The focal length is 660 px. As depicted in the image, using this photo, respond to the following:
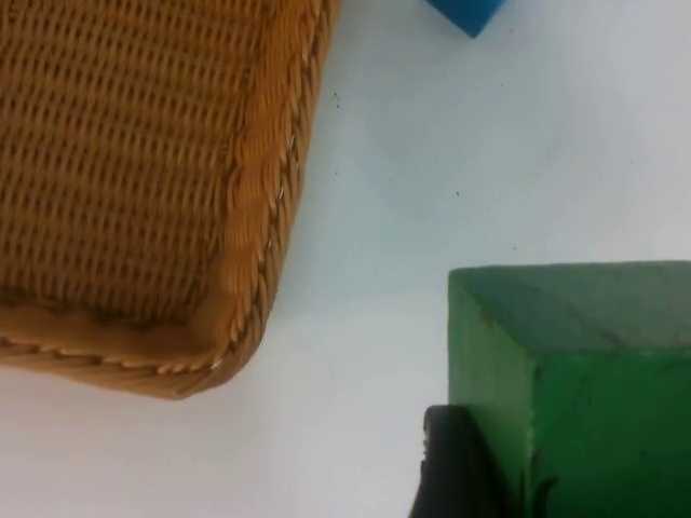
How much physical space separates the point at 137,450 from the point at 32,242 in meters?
0.112

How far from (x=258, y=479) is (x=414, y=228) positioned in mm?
159

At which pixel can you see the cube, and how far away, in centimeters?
[572,390], 8.2 centimeters

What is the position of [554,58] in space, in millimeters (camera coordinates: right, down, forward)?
(131, -136, 428)

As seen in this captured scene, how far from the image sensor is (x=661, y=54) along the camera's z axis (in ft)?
1.472

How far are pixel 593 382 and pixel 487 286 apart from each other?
36 mm

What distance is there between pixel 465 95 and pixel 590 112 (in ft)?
0.274

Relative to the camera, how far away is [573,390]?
0.268ft

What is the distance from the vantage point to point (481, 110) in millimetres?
406

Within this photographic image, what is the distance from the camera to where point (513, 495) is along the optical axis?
0.291 feet

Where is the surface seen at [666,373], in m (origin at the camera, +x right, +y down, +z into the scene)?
(0.038, 0.012, 0.081)

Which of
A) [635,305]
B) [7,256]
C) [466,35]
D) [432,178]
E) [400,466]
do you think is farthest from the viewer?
[466,35]

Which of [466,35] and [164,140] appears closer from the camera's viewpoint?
[164,140]

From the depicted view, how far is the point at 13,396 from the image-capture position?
1.025 ft

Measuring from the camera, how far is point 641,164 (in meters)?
0.423

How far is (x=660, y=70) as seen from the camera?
0.445 meters

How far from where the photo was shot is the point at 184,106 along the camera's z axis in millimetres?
355

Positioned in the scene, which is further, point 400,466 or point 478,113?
point 478,113
